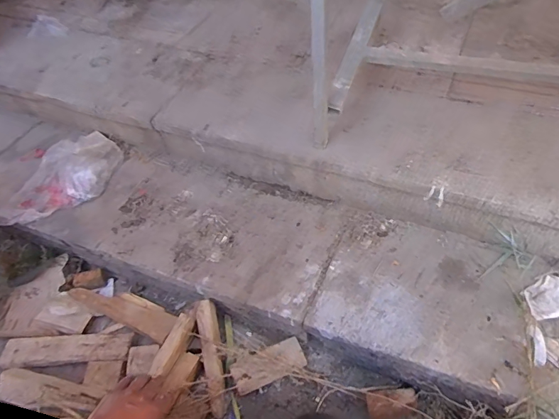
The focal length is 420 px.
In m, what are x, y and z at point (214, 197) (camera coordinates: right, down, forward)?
(-0.163, -0.030, 1.080)

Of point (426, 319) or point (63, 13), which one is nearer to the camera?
point (426, 319)

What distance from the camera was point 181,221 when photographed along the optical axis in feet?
3.422

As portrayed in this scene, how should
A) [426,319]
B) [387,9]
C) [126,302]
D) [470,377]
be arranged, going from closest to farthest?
[470,377] < [426,319] < [126,302] < [387,9]

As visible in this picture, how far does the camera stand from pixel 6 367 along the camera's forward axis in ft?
3.217

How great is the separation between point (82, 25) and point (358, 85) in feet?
3.118

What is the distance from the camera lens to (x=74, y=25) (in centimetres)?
141.7

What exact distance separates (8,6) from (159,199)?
1052 mm

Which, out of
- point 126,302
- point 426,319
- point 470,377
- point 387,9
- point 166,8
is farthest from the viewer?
point 166,8

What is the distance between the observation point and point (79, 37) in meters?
1.370

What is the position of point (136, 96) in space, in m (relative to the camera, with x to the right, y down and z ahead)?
(-0.377, -0.302, 1.158)

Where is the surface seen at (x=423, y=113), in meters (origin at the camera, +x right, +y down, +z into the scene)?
(0.342, -0.228, 0.971)

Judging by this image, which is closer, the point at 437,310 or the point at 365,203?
the point at 437,310

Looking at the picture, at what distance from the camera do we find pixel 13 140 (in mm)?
1363

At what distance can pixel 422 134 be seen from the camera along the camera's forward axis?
92.2 cm

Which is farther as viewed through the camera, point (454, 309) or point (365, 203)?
point (365, 203)

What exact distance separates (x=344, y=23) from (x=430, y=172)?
0.706 m

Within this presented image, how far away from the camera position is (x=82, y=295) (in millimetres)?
1069

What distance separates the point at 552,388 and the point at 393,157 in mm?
517

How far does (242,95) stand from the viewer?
3.611 feet

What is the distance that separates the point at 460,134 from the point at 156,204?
74.8cm

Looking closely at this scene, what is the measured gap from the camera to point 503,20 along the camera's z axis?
1.206m

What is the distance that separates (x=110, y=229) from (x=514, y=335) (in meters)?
0.917
